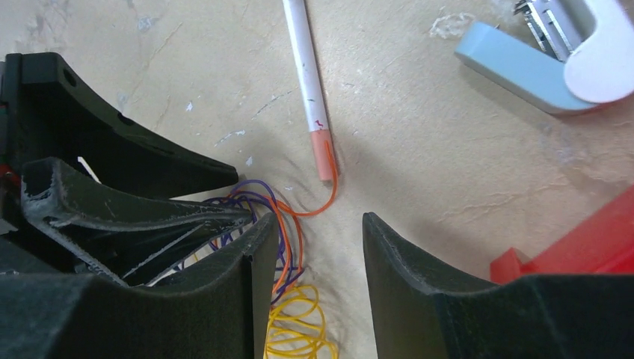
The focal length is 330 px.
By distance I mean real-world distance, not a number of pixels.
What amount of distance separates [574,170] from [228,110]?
0.211 metres

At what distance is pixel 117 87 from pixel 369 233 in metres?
0.284

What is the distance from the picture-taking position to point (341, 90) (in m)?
0.198

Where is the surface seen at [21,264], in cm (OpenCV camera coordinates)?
(-11.8, 3.1, 12.6)

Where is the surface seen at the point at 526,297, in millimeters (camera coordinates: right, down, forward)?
(22, 12, 34)

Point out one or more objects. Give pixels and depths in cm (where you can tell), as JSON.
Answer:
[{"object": "orange strand", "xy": [300, 241]}, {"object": "blue-white stapler", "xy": [554, 60], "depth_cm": 13.1}]

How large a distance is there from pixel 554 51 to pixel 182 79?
24.1 centimetres

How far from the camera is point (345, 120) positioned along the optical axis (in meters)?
0.198

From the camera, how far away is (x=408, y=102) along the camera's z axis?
18.1cm

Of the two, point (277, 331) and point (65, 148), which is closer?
point (65, 148)

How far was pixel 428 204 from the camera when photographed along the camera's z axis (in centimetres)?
18.1

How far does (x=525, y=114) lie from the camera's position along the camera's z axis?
15.7cm

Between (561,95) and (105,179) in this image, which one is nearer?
(561,95)

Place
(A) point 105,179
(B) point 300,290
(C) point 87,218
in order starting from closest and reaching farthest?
(C) point 87,218 < (A) point 105,179 < (B) point 300,290

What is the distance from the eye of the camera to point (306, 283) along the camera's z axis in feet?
0.721

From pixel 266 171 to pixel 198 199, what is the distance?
65mm

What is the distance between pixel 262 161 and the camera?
0.227m

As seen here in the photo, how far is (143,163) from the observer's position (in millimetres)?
180
